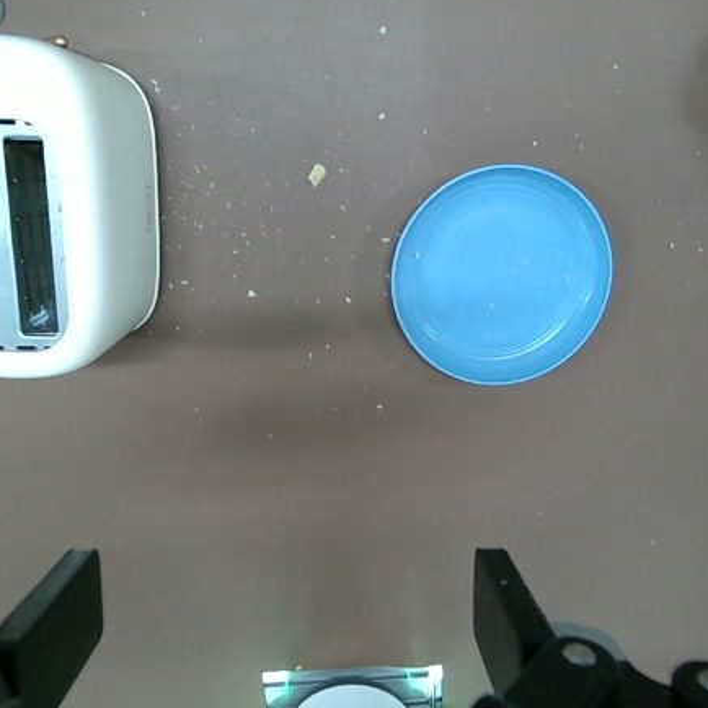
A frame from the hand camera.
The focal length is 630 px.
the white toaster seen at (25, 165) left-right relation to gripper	left
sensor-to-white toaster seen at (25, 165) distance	41.7 cm
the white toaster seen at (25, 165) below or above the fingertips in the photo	above
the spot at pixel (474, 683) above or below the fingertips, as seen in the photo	below
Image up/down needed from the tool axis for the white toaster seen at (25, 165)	up
